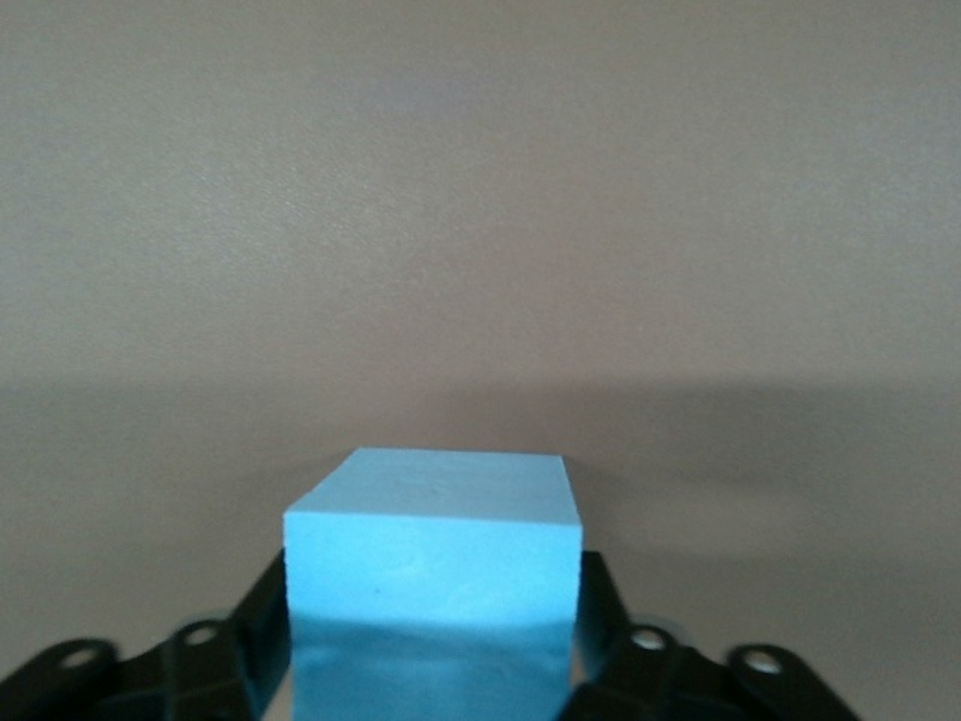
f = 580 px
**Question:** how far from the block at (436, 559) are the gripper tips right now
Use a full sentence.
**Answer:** Right now, the block at (436, 559) is 52 millimeters from the gripper tips.

